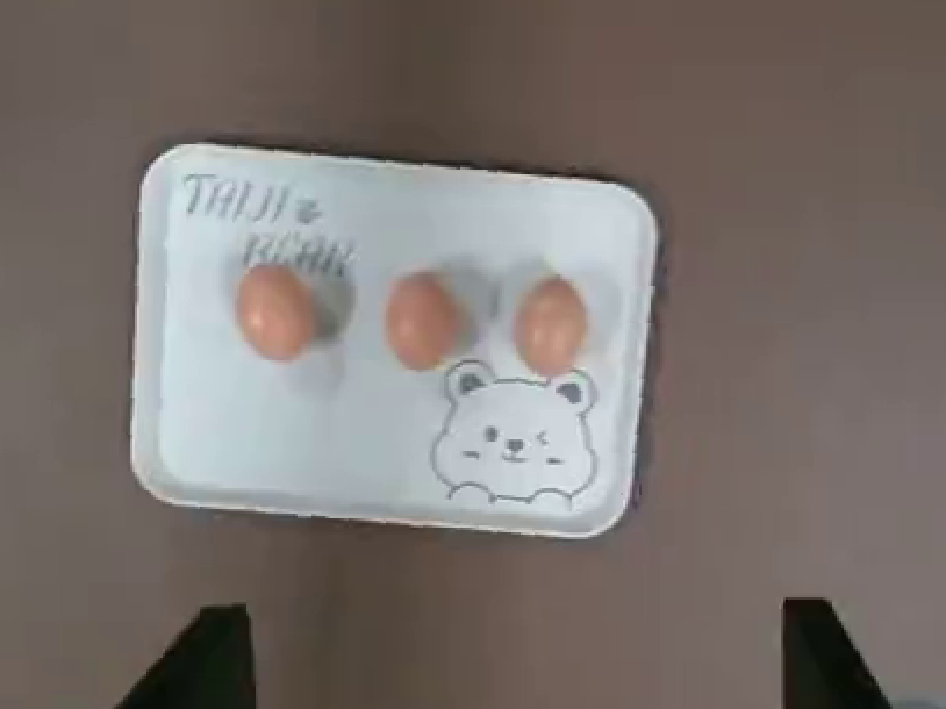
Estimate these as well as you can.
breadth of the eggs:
4.5 centimetres
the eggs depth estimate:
52.4 centimetres
